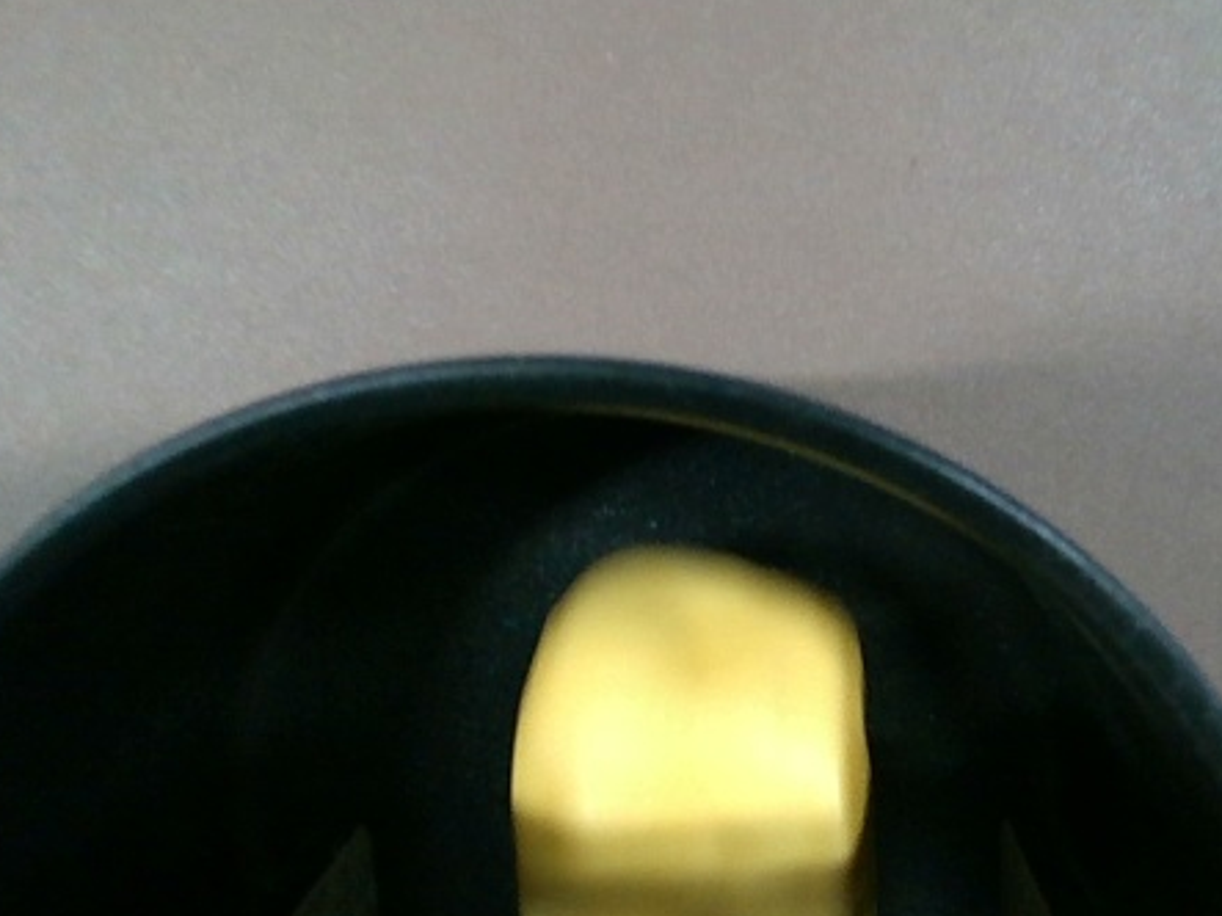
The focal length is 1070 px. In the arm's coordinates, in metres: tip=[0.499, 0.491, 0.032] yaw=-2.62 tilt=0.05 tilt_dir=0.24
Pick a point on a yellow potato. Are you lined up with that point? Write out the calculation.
Yellow potato: at (682, 754)
Spot straight below the gripper: (688, 842)
Error right in the picture: about 0.001 m
Error up in the picture: about 0.020 m
Picture right, in the arm's axes = (cos(yaw), sin(yaw)) = (cos(-2.62), sin(-2.62)) = (-0.867, -0.498)
Picture up, in the arm's axes = (-sin(yaw), cos(yaw)) = (0.498, -0.867)
Move = error right * picture right + error up * picture up = 0.001 * (-0.867, -0.498) + 0.020 * (0.498, -0.867) = (0.009, -0.018) m
Target = tip + move = (0.499, 0.491) + (0.009, -0.018) = (0.508, 0.473) m
Length of the move = sqrt(0.009^2 + (-0.018)^2) = 0.02012 m
Lined up (within 0.02 m)? 0.02012 >= 0.02, so no
